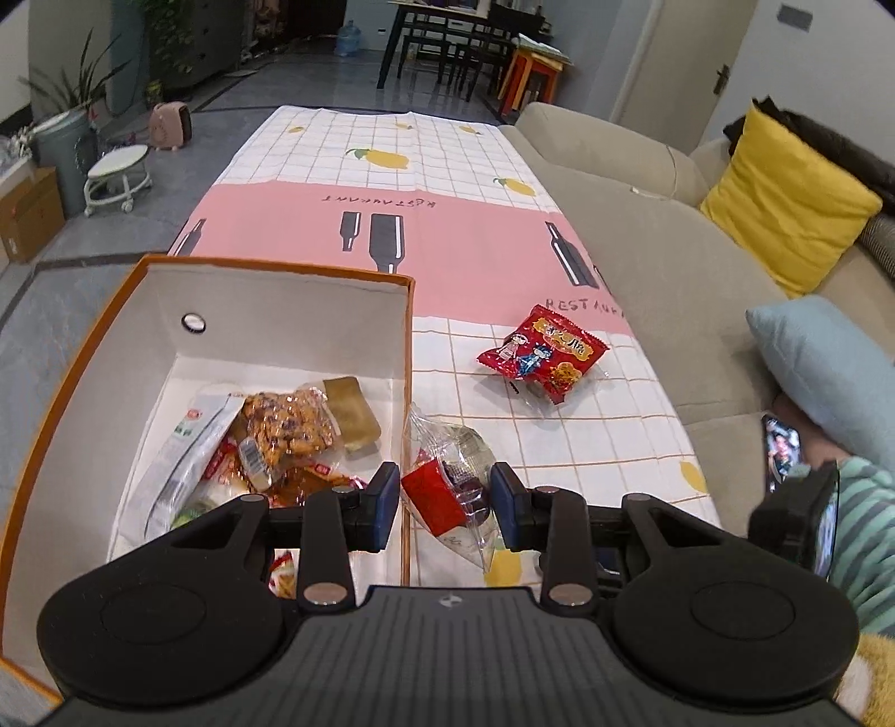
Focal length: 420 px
What distance is the yellow cushion from the camera at? 27.5in.
Please, the length of the red snack packet at (427, 488)? 1.0in.
What's farther from the viewpoint: the red snack packet at (427, 488) or the phone at (781, 440)? The phone.
